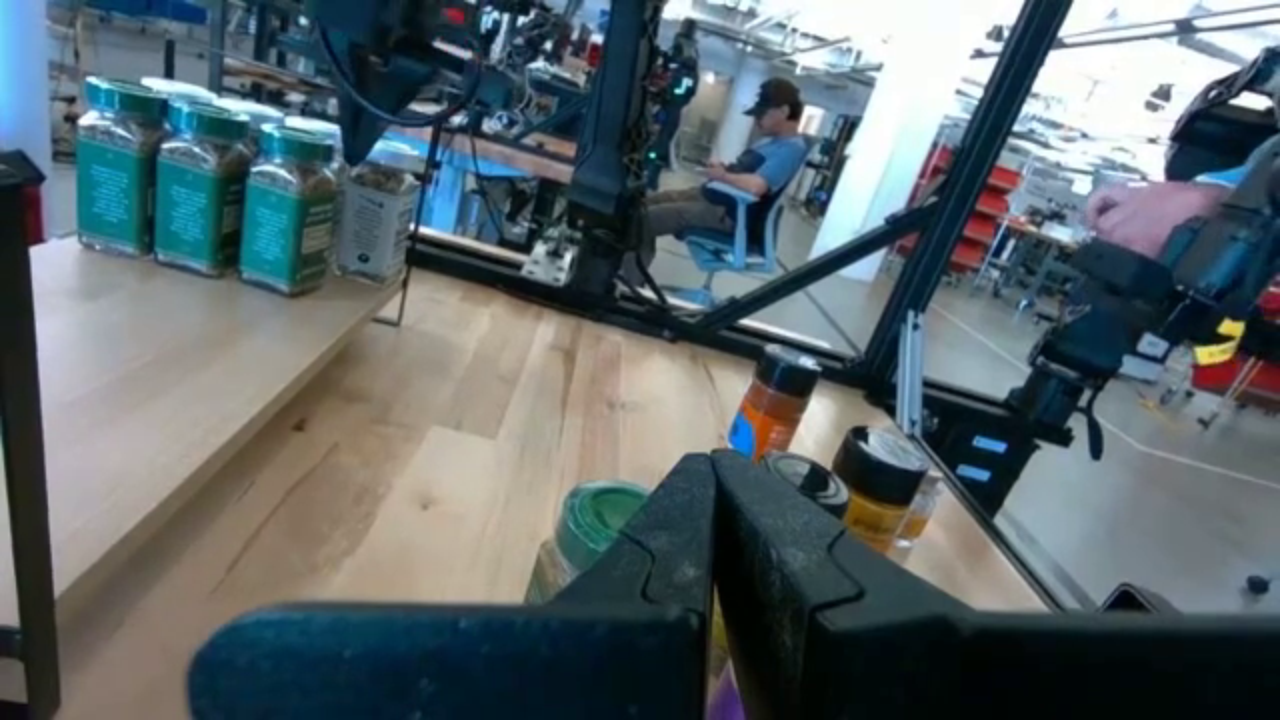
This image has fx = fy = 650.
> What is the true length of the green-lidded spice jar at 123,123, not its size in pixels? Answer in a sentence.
The longest visible dimension of the green-lidded spice jar at 123,123 is 10.8 centimeters.
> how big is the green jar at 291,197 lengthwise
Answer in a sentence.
Along its longest axis, the green jar at 291,197 measures 10.7 centimeters.
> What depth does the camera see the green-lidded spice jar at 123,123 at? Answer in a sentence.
The distance between the lens and the green-lidded spice jar at 123,123 is 39.7 centimeters.
